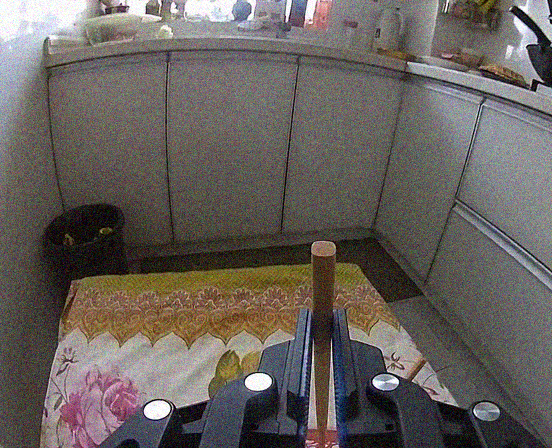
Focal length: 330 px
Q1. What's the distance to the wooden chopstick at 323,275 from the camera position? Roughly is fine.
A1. 10cm

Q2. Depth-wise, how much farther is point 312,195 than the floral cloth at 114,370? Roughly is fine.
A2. 78cm

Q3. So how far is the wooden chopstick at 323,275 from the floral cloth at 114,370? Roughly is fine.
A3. 46cm

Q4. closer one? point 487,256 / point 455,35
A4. point 487,256

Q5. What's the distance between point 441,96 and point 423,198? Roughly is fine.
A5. 35cm

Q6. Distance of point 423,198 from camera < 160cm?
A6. yes

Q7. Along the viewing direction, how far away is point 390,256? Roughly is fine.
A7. 129cm

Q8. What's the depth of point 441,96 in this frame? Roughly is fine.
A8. 87cm

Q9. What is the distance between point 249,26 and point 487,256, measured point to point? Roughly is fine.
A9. 125cm

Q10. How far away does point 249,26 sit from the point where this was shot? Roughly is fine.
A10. 121cm

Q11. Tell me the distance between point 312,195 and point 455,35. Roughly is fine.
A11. 105cm

